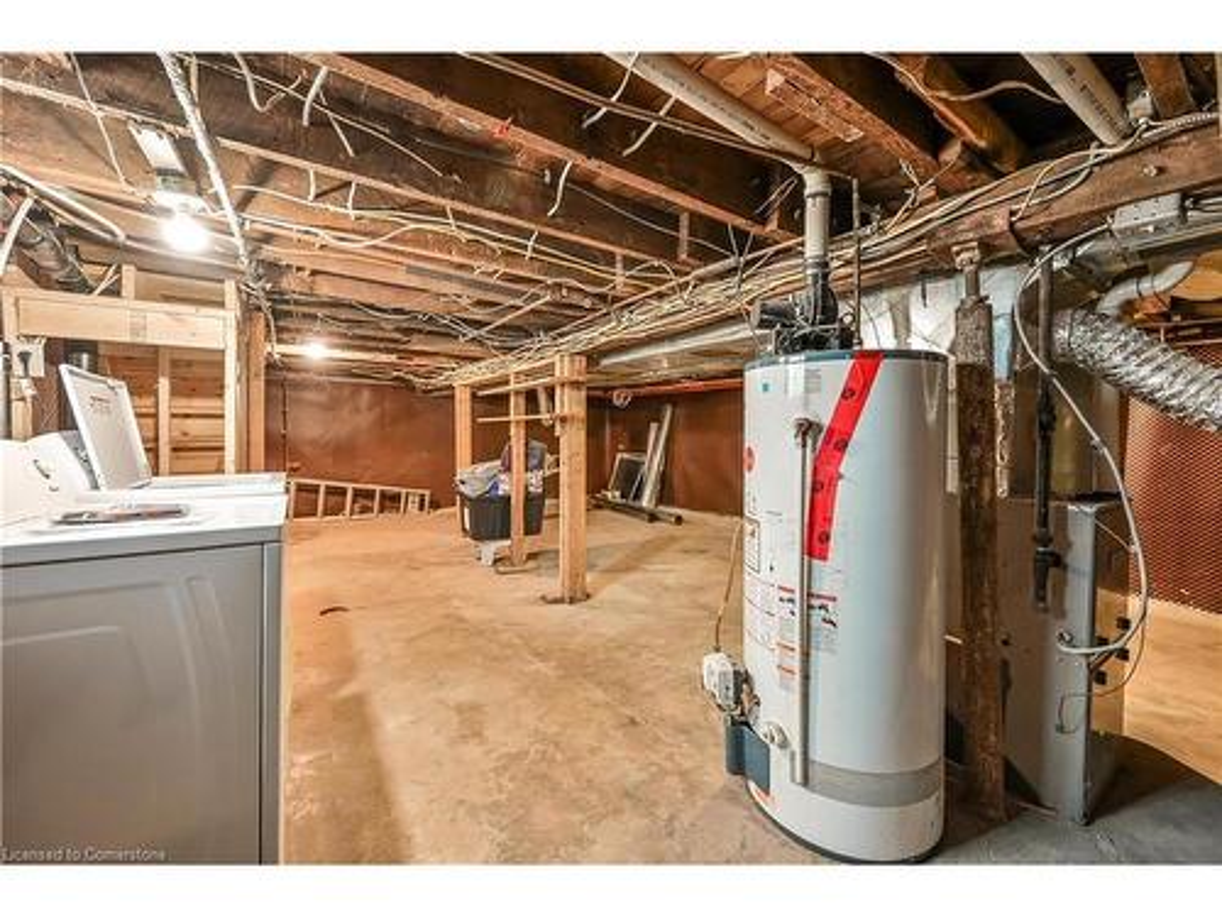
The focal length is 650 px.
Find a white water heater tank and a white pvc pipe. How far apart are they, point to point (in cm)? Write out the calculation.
White water heater tank: at (851, 590), depth ≈ 189.2 cm
White pvc pipe: at (712, 101), depth ≈ 173.7 cm
Difference across the image ≈ 140.2 cm
Depth difference = 189.2 − 173.7 = 15.5 cm
Straight-line distance = √(difference across the image² + depth difference²) = √(140.2² + 15.5²) = 141.1 cm
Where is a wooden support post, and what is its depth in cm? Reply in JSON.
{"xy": [981, 541], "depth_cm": 213.0}
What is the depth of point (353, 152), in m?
2.142
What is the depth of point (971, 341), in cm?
216.6
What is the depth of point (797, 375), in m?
1.946
